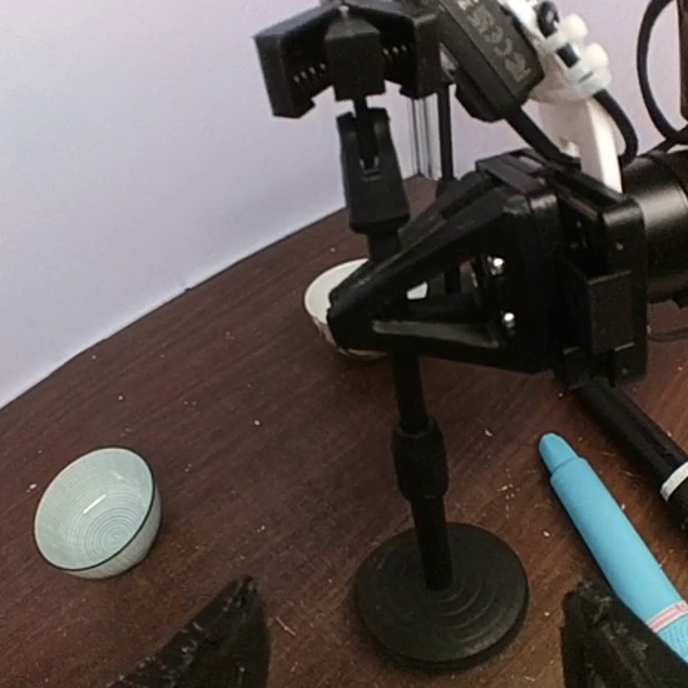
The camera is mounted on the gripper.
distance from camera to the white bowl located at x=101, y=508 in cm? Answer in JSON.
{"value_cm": 33.9}
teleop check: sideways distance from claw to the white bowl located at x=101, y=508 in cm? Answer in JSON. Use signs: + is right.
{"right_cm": -25.2}
